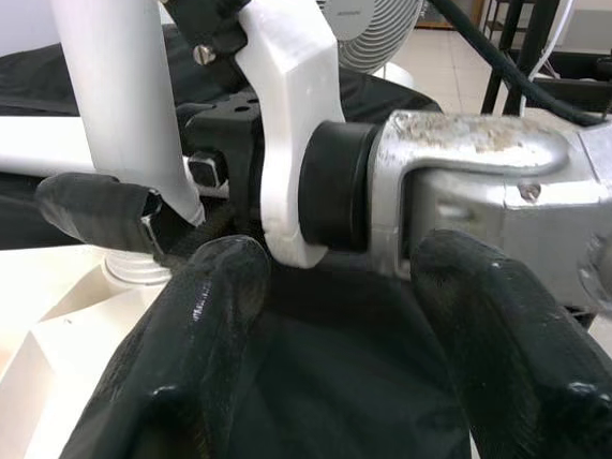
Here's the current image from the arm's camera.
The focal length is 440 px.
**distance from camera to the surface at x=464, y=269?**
3.1 inches

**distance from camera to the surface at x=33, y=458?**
6.4 inches

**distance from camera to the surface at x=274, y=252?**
5.9 inches

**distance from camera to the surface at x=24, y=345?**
6.9 inches

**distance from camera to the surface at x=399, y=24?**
22.2 inches

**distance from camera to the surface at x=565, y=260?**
4.8 inches

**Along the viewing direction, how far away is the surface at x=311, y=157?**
5.4 inches

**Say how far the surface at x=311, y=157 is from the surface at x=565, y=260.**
3.1 inches

